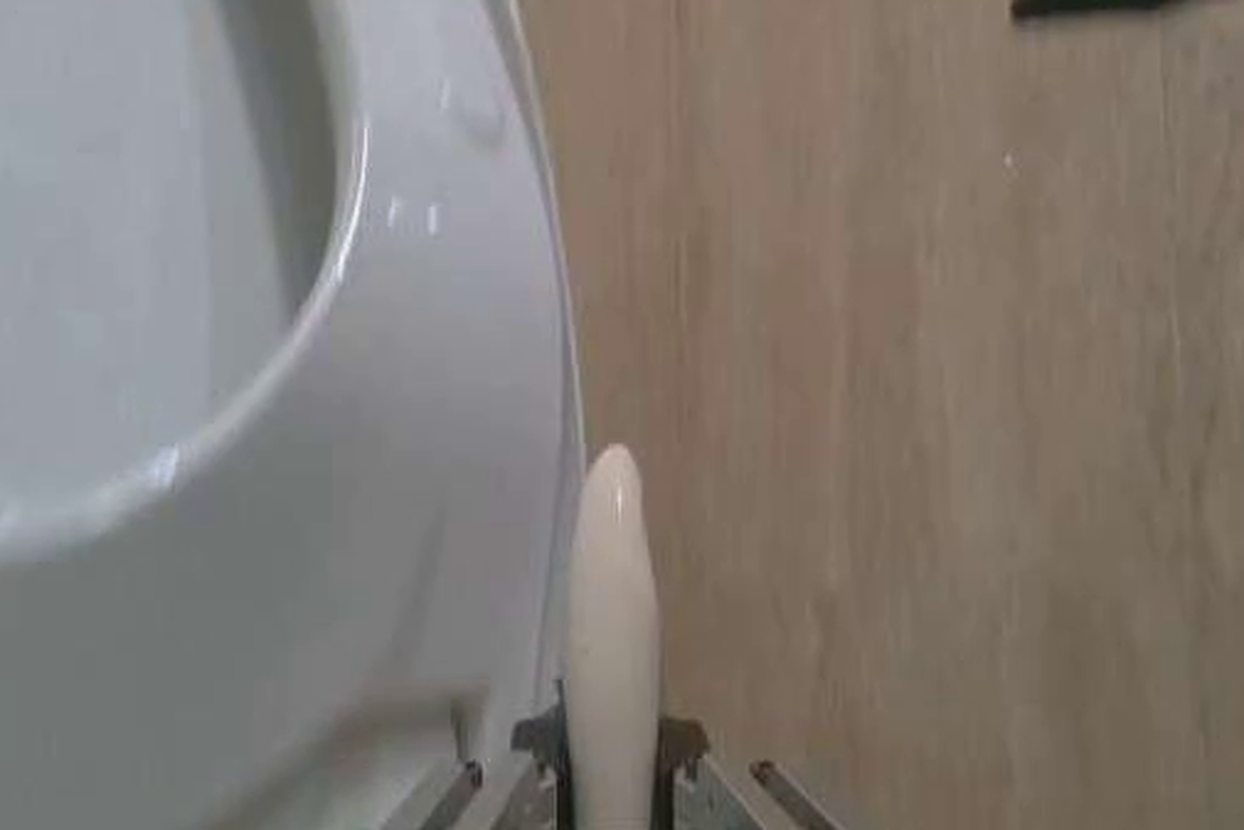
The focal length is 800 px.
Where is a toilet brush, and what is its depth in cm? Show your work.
Location: (609, 631)
Opposite edges: (565, 638), (661, 643)
Size in the image = sqrt((661 - 565)^2 + (643 - 638)^2) = 96 px
True size ≈ 2.1 cm
Distance = focal length * true size / size in the image = 800 * 2.1 / 96 = 17.5 cm
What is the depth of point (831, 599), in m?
0.545
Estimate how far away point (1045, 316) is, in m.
0.472
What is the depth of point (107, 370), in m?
0.235
